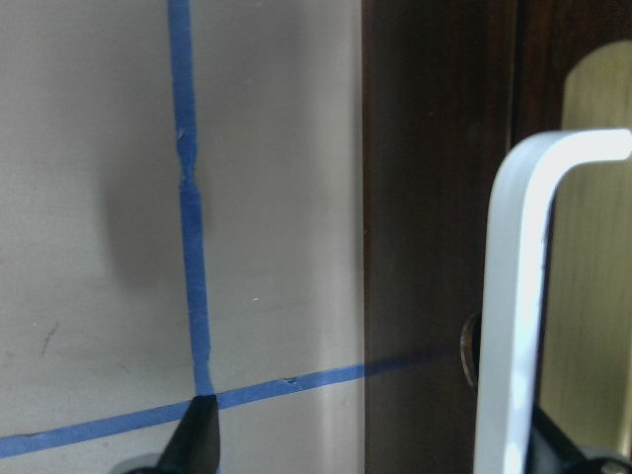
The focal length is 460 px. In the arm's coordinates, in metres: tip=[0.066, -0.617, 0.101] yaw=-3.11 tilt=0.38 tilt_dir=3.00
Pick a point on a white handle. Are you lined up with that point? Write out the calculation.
White handle: at (513, 296)
Going straight down, the gripper lands at: (270, 309)
Offset right in the image ≈ 0.032 m
Offset up in the image ≈ 0.045 m
Image right, in the arm's axes = (cos(yaw), sin(yaw)) = (cos(-3.11), sin(-3.11)) = (-1.000, -0.032)
Image up, in the arm's axes = (-sin(yaw), cos(yaw)) = (0.032, -1.000)
Move = offset right × image right + offset up × image up = 0.032 × (-1.000, -0.032) + 0.045 × (0.032, -1.000) = (-0.031, -0.046) m
New position = tip + move = (0.066, -0.617) + (-0.031, -0.046) = (0.035, -0.663) m
Length of the move = √((-0.031)² + (-0.046)²) = 0.055 m
Lined up (within 0.02 m)? 0.055 ≥ 0.02, so no
